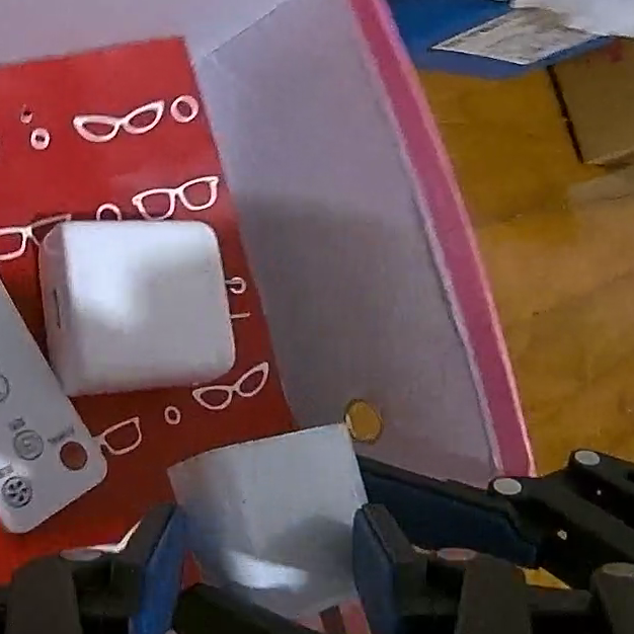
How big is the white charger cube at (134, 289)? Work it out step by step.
True span: about 5.4 cm
Endpoints: (128, 221), (144, 388)
Span in the image = sqrt((144 - 128)^2 + (388 - 221)^2) = 168 px
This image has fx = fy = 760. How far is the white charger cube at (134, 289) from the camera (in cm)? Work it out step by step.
Distance from the camera = focal length * true span / span in the image = 760 * 5.4 / 168 = 24.4 cm
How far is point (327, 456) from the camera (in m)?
0.15
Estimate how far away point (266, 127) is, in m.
0.29
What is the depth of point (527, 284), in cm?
50.9
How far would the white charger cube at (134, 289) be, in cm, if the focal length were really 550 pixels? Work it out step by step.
Distance from the camera = focal length * true span / span in the image = 550 * 5.4 / 168 = 17.7 cm
